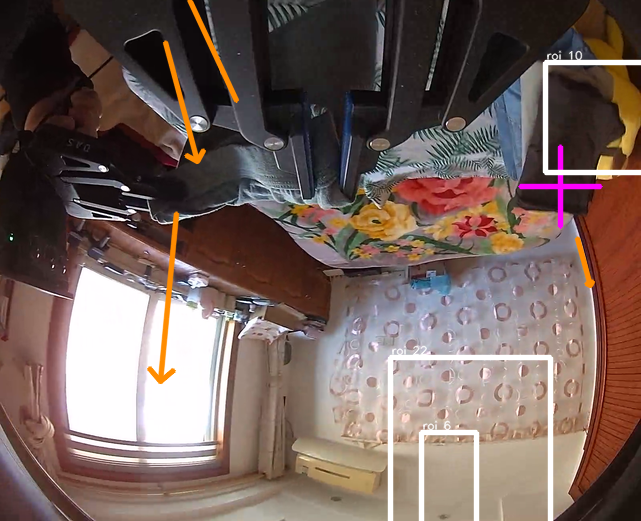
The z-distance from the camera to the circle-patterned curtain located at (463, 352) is 1.50 meters.
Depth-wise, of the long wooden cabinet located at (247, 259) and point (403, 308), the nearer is the long wooden cabinet located at (247, 259).
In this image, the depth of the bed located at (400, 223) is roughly 1.02 meters.
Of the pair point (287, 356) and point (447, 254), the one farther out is point (287, 356).
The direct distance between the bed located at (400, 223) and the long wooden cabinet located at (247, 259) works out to 1.00 meters.
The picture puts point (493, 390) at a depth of 1.25 meters.
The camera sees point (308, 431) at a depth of 1.79 meters.
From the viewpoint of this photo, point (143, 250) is 1.05 meters away.
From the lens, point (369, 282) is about 2.10 meters away.
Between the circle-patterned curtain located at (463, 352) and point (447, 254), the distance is 0.86 meters.
